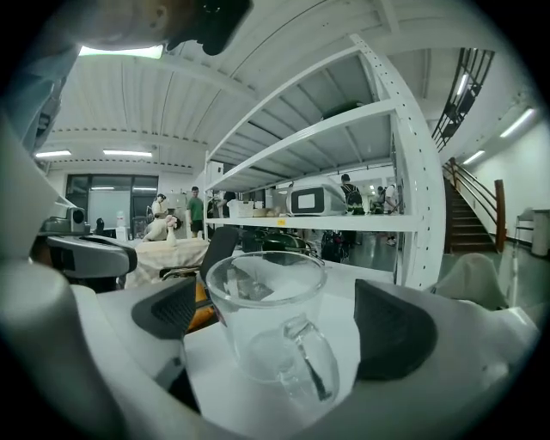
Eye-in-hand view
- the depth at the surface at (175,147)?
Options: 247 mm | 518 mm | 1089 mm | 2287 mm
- 2287 mm
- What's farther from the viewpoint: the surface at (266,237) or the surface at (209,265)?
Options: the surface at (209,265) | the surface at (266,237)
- the surface at (266,237)
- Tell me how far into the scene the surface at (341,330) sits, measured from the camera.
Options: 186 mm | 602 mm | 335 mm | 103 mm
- 335 mm
